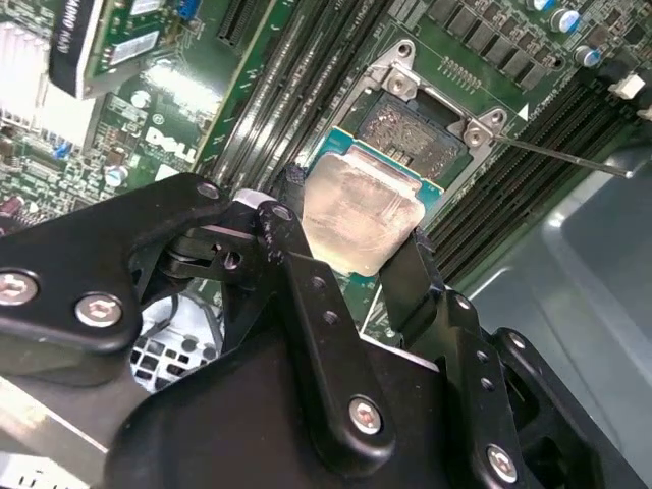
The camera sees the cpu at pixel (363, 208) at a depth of 14.1 cm.
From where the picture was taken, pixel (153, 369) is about 28.2 cm away.
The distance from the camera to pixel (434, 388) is 8.6 cm.
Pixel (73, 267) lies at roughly 6.4 cm from the camera.
